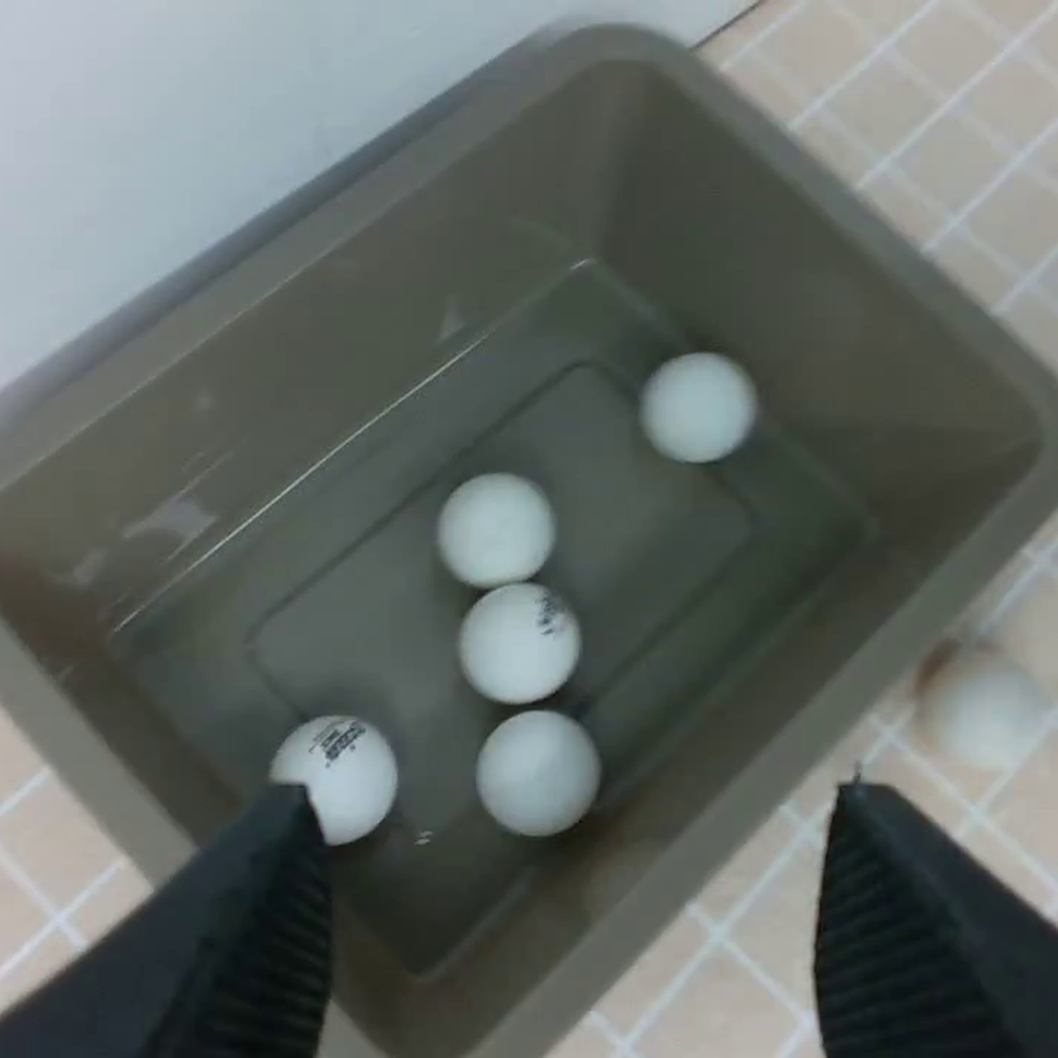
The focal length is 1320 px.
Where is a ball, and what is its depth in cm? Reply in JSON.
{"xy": [540, 766], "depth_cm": 40.4}
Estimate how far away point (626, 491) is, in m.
0.489
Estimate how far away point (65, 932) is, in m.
0.414
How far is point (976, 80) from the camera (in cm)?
59.2
